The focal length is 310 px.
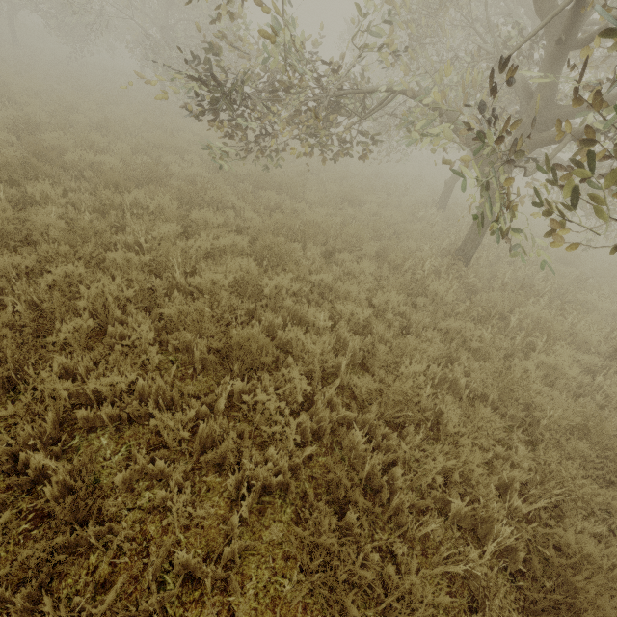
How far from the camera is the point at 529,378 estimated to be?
14.9 ft

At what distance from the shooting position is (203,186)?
24.3ft

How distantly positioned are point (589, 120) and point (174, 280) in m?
5.94

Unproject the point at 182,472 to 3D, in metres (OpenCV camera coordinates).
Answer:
(-1.09, 1.42, 2.66)

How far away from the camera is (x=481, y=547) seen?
2889mm

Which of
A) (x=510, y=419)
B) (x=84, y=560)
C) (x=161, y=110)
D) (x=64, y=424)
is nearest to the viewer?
(x=84, y=560)

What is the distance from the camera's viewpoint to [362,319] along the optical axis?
15.2 ft

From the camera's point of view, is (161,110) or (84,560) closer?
(84,560)

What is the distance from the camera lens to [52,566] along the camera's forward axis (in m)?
2.13

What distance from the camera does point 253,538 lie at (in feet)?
8.29

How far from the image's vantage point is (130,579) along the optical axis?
2168 mm

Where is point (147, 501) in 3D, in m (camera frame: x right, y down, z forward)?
(-1.34, 1.60, 2.56)

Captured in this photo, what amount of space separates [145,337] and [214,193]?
4.53 metres

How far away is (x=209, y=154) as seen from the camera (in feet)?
21.5

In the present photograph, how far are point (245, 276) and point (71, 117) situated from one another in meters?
10.3

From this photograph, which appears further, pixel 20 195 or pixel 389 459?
pixel 20 195

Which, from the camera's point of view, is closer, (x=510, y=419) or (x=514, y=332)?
(x=510, y=419)

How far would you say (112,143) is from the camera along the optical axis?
926 cm

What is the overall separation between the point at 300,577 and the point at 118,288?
11.8 ft

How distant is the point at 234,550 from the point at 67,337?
9.47 feet

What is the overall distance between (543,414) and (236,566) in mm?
3895

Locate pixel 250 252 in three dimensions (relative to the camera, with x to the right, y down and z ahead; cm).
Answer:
(-111, -107, 588)

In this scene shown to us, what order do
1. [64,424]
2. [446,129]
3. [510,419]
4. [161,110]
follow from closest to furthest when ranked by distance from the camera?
[64,424], [446,129], [510,419], [161,110]
